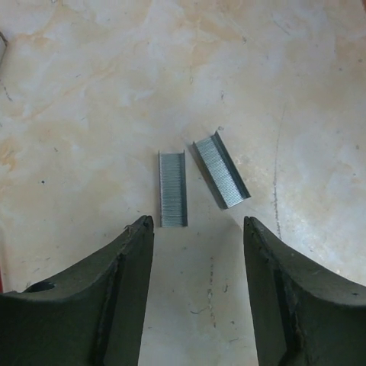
Pixel (153, 344) appears at a camera distance of 15.2 cm.
Pixel (31, 42) appears at a camera distance of 17.0 cm.
The distance from pixel (184, 65) to pixel (93, 22) is 5.2 cm.
The distance from the camera to pixel (122, 212) comes out to 15.9 cm.
The vector from pixel (363, 121) to pixel (153, 344) has a length of 15.3 cm.
The estimated distance from pixel (262, 171) to pixel (31, 42) is 13.4 cm.
In camera coordinates, pixel (363, 121) has a depth of 16.8 cm.
